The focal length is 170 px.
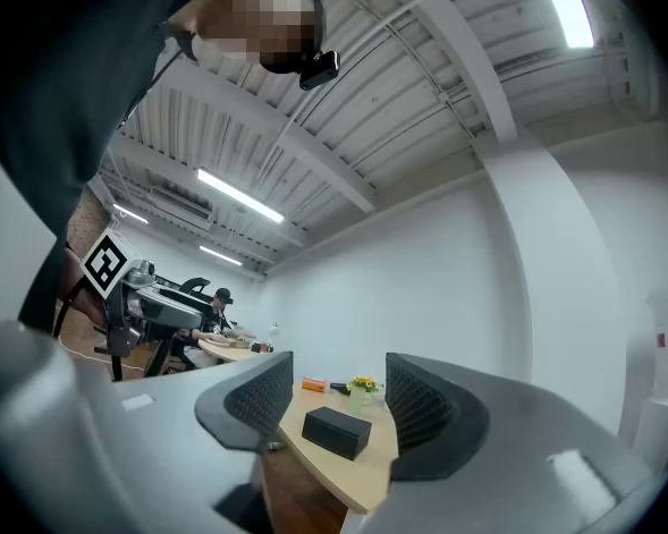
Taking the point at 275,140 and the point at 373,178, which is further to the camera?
the point at 373,178

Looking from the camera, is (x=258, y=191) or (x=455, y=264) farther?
(x=258, y=191)

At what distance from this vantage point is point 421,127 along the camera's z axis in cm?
125.0

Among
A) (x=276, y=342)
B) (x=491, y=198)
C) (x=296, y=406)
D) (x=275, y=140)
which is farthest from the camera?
(x=276, y=342)

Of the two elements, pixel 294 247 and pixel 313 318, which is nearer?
pixel 313 318

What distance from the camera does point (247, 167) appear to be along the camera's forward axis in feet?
6.60

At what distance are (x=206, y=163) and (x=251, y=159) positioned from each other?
81.2cm

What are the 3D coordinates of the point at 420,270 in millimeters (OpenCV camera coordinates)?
(751, 27, 1391)

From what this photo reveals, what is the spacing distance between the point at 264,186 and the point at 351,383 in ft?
8.46

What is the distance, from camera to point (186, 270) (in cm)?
361.2

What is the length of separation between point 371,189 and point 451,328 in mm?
1756

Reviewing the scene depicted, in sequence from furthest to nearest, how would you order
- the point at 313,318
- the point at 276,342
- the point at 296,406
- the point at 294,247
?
the point at 294,247 → the point at 276,342 → the point at 313,318 → the point at 296,406

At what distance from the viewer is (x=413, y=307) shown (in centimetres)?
131.5

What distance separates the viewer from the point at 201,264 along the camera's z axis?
3874mm

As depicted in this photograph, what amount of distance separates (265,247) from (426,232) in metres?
3.65

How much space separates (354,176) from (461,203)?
1166 millimetres

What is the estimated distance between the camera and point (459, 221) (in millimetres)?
1232

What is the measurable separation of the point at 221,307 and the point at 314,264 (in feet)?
4.98

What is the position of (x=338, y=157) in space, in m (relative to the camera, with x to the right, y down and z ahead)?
(0.042, -1.231, 1.732)

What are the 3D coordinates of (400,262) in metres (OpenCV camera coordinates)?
(0.643, -0.046, 1.574)

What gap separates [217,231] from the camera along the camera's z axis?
340.0 cm

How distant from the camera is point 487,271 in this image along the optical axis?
95.0 cm

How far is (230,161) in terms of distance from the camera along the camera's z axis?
6.392 ft
